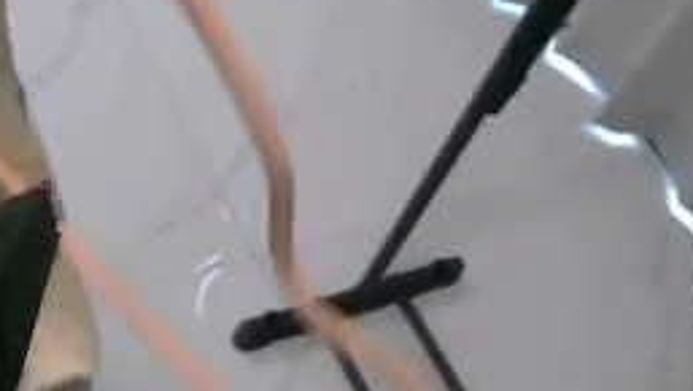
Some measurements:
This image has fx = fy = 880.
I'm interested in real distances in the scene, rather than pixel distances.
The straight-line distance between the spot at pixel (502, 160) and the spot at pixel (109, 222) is 0.721 m.
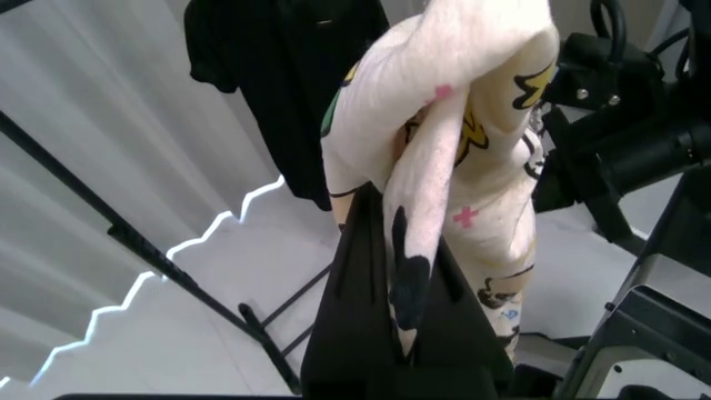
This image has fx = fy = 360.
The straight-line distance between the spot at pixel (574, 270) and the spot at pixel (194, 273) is 1.437 m.
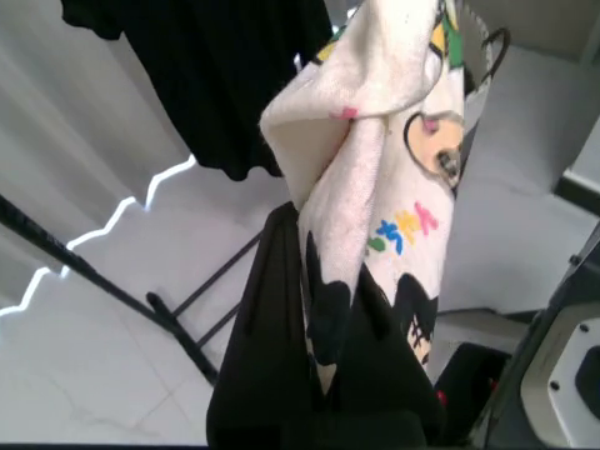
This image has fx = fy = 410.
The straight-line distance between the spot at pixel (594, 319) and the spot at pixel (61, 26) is 1.297 m.
